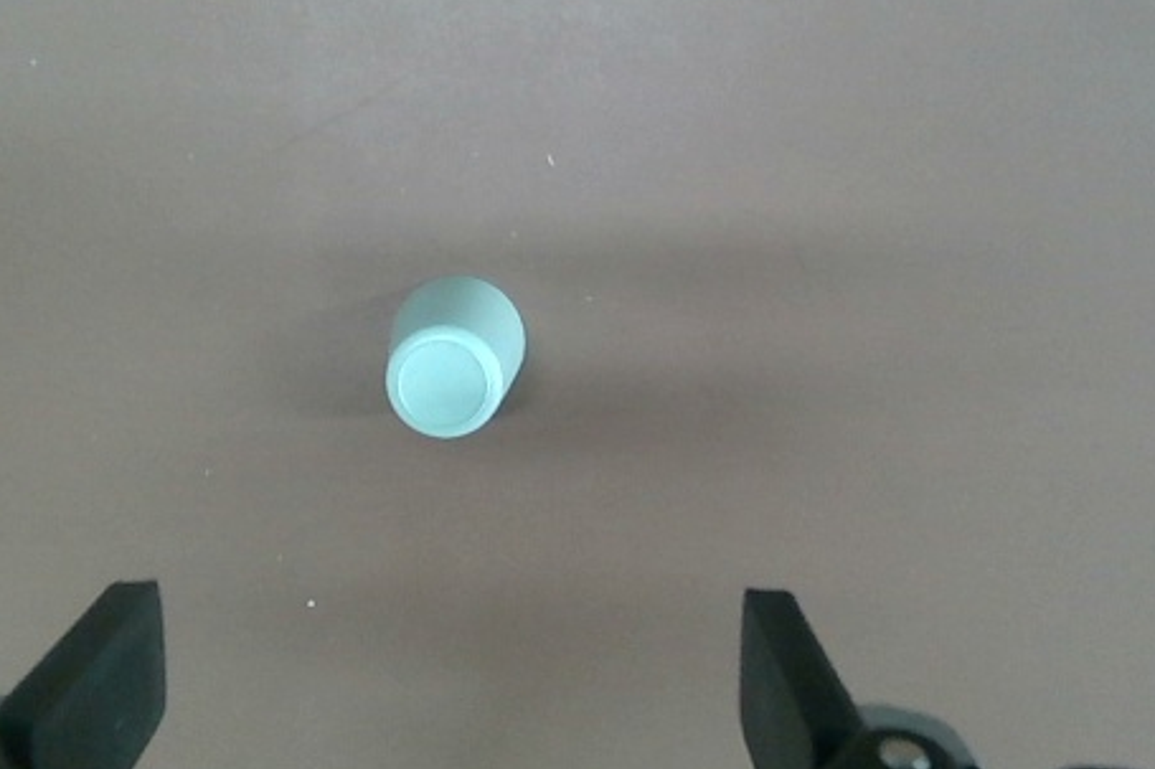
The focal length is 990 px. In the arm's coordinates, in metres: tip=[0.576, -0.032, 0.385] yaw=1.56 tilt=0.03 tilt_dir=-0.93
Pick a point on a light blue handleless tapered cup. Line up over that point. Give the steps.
Light blue handleless tapered cup: at (455, 336)
Spot straight below the gripper: (517, 266)
Offset right in the image ≈ -0.027 m
Offset up in the image ≈ -0.019 m
Image right, in the arm's axes = (cos(yaw), sin(yaw)) = (cos(1.56), sin(1.56)) = (0.011, 1.000)
Image up, in the arm's axes = (-sin(yaw), cos(yaw)) = (-1.000, 0.011)
Move = offset right × image right + offset up × image up = -0.027 × (0.011, 1.000) + (-0.019) × (-1.000, 0.011) = (0.019, -0.027) m
Target = tip + move = (0.576, -0.032) + (0.019, -0.027) = (0.595, -0.059) m
Length of the move = √(0.019² + (-0.027)²) = 0.033 m
Lined up before moving (within 0.02 m)? 0.033 ≥ 0.02, so no
